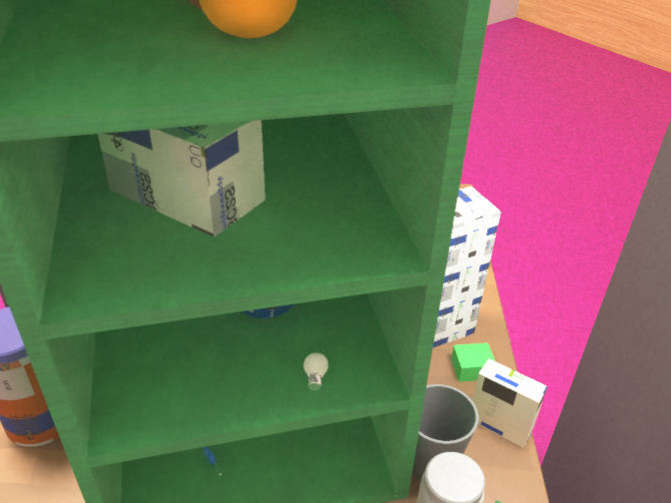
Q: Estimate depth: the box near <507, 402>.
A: About 738 mm from the camera.
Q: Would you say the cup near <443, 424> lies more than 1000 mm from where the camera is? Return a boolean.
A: False
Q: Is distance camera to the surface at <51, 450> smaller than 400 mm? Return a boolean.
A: False
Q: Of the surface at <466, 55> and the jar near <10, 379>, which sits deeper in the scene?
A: The jar near <10, 379> sits farther back.
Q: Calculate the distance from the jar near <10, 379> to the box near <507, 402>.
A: Best guess: 532 mm.
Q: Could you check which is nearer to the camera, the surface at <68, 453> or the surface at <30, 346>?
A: I'd say the surface at <30, 346>.
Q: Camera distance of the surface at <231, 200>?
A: Approximately 535 mm.
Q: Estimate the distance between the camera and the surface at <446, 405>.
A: I'd say 726 mm.
